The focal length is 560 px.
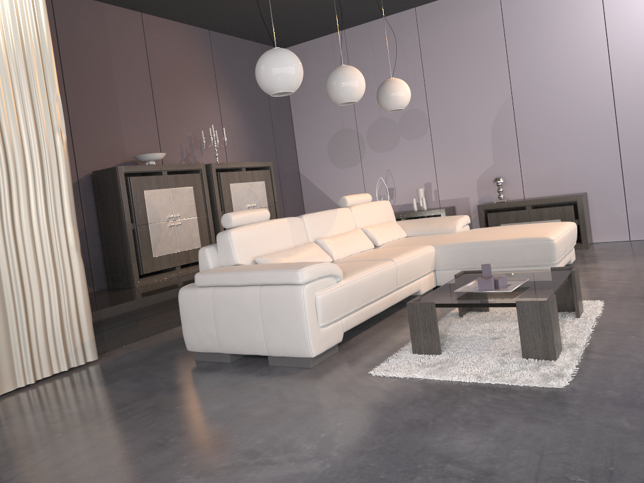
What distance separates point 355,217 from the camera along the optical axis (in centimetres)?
475

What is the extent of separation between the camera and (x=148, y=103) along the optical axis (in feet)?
18.7

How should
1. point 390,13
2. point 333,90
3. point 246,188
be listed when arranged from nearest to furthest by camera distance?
point 333,90 < point 246,188 < point 390,13

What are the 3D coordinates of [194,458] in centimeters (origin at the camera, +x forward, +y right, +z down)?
(202, -46, 89)

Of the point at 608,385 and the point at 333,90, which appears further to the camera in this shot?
the point at 333,90

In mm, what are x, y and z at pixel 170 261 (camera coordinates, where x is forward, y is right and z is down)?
(5227, -1419, 444)

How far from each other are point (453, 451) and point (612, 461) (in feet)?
1.53

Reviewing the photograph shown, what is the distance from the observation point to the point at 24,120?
339 centimetres

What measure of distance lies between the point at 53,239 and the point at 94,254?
158cm

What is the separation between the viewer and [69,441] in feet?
7.68

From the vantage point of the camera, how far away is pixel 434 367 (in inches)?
103

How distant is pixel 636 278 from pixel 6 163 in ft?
14.0

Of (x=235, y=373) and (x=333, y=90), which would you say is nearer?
(x=235, y=373)

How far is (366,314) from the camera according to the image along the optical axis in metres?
3.39

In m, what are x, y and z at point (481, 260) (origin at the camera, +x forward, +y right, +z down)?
(4.18, 1.20, 0.35)

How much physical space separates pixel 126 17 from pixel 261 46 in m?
2.19

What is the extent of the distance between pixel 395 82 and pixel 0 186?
10.4 ft

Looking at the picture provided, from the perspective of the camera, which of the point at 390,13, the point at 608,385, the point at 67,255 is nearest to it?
the point at 608,385

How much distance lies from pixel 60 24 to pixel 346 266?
11.4 ft

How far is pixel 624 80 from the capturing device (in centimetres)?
567

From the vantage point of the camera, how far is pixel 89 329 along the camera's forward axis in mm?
3629

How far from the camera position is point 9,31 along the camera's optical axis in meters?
3.37

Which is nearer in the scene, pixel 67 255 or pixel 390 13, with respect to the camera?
pixel 67 255
